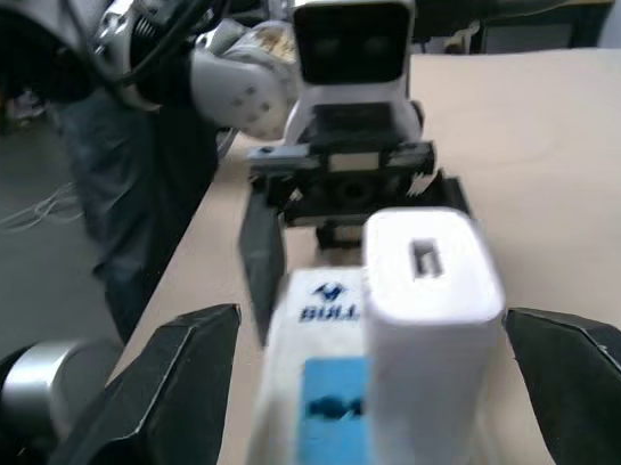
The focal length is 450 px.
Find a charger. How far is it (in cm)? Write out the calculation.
Location: (427, 332)
Edges: (365, 343), (495, 343)
Size in the image = 495 - 365 = 130 px
Physical size: about 2.4 cm
Depth = focal length * physical size / size in the image = 450 * 2.4 / 130 = 8.3 cm
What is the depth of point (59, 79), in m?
0.274
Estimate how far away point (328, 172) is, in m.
0.175
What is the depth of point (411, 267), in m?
0.090
